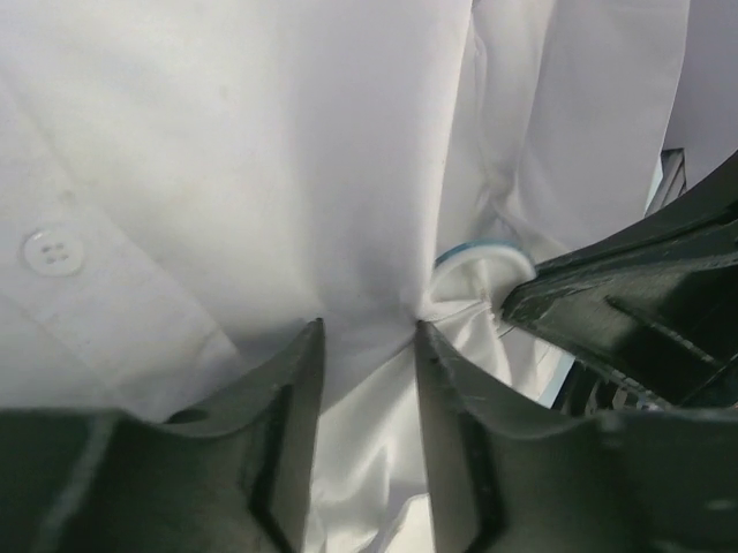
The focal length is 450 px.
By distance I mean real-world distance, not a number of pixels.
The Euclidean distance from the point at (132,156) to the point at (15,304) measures 1.7 inches.
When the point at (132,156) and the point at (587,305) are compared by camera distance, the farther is the point at (587,305).
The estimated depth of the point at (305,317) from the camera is 5.8 inches.
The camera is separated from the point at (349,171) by 6.0 inches.
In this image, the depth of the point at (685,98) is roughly 20.4 inches.
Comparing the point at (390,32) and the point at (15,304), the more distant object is the point at (390,32).
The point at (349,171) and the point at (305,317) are 2.0 inches apart.
